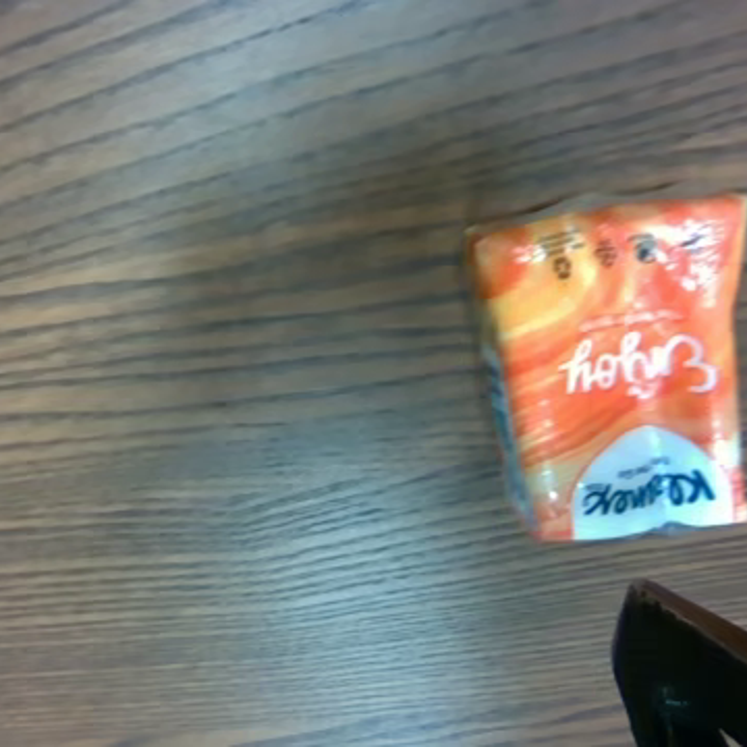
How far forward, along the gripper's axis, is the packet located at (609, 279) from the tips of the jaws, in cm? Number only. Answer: 5.9
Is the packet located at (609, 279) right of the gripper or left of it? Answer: right
